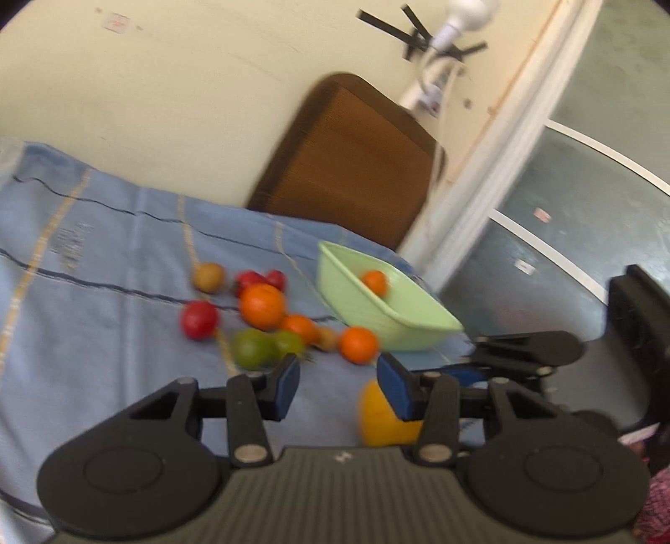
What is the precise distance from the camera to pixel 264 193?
0.48 m

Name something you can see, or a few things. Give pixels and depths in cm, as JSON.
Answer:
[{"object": "blue checked cloth", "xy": [105, 251], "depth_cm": 20.9}, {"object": "brown chair", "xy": [348, 158], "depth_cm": 50.6}]

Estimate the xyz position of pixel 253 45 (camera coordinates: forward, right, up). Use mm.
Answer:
(329, -127, 343)

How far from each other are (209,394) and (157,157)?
1.367 ft

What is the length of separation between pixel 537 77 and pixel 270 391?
2.983ft

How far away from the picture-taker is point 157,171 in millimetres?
375

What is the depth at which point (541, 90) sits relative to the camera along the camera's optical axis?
0.56 metres

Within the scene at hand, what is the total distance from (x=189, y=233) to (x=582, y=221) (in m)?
0.69

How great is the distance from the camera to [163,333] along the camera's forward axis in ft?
0.60

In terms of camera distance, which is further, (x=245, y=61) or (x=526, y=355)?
(x=245, y=61)

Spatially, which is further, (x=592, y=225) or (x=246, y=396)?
(x=592, y=225)

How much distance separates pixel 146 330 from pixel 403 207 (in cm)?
57.7

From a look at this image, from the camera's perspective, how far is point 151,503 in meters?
0.04

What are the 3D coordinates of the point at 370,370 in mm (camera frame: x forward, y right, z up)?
(290, 26, -79)

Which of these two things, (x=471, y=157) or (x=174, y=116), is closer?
(x=174, y=116)

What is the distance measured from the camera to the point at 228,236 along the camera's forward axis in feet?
1.31

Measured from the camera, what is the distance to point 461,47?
47.6 cm

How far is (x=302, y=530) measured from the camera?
0.130 ft
